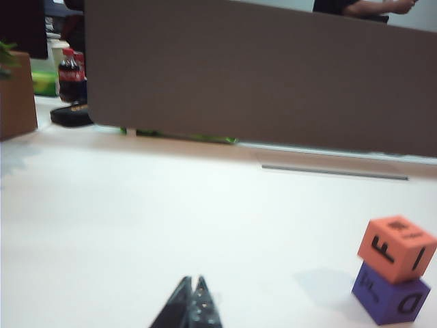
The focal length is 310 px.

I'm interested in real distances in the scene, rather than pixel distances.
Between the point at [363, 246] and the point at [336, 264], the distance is 8.1 centimetres.
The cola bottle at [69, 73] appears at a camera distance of 97.4 centimetres.
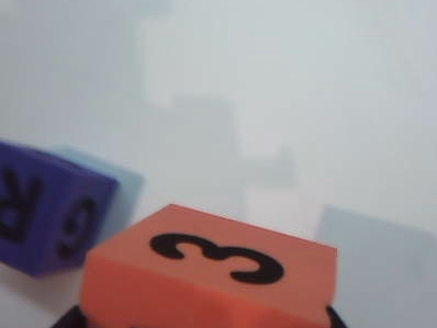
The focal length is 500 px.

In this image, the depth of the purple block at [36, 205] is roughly 23.7 centimetres.
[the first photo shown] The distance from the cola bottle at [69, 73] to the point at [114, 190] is 62.1 centimetres.
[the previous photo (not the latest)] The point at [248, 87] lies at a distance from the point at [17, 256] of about 57.9 centimetres.
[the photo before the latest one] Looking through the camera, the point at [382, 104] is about 80.3 centimetres away.
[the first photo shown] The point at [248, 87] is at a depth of 76.1 centimetres.
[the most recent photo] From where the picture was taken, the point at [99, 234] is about 28.3 centimetres away.
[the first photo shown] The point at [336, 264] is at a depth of 43.1 centimetres.
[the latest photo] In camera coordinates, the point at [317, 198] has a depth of 26.0 centimetres.
